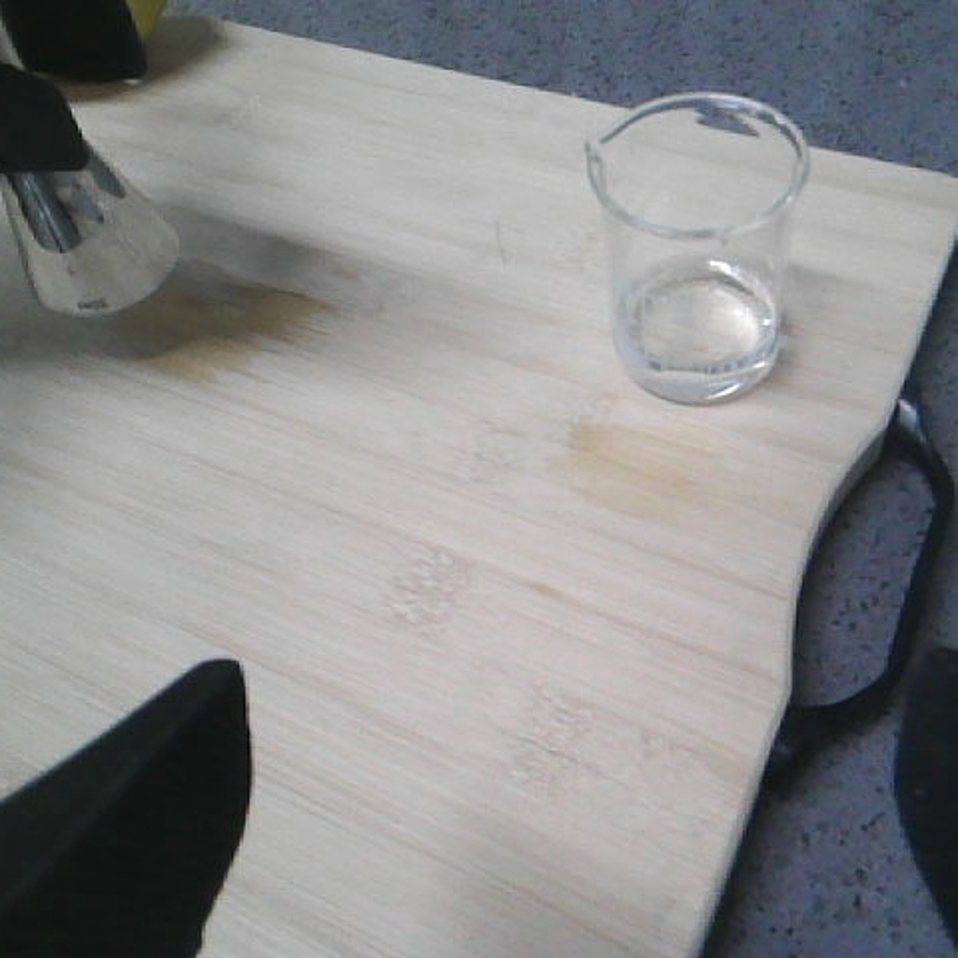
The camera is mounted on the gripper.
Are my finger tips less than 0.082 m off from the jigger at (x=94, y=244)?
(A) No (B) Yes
(A) No

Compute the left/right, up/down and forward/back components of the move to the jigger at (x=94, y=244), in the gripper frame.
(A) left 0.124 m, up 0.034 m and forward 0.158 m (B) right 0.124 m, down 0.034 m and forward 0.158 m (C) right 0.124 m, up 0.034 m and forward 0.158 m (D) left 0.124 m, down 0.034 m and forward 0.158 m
(A) left 0.124 m, up 0.034 m and forward 0.158 m

